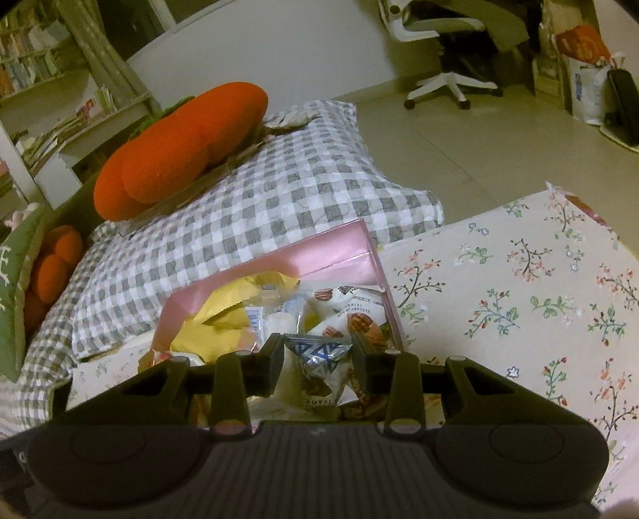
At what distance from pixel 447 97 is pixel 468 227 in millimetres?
1664

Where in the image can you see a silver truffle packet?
[320, 367]

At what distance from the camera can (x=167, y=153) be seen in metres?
0.357

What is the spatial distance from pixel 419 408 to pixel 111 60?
2.286m

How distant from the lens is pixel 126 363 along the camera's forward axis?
341 mm

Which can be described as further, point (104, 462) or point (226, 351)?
point (226, 351)

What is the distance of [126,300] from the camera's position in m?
0.360

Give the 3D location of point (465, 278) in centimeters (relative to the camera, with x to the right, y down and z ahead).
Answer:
(13.6, 0.7, 24.9)

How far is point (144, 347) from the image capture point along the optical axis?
0.352 metres

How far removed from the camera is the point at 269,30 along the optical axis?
1.449m

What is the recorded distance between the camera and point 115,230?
2.017 ft

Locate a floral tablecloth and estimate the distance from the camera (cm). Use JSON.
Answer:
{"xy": [519, 304], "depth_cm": 20.9}

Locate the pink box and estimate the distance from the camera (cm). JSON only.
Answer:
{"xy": [320, 256], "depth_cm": 31.6}

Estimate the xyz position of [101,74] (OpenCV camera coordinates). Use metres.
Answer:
(-1.446, -1.325, 1.256)

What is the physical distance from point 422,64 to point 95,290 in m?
2.262

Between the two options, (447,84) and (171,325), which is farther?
(447,84)

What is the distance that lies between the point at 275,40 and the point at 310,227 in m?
1.903

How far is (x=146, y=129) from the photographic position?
1.297 feet

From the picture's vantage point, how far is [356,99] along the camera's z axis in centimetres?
183.5

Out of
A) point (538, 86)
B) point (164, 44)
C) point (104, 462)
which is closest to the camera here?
point (104, 462)
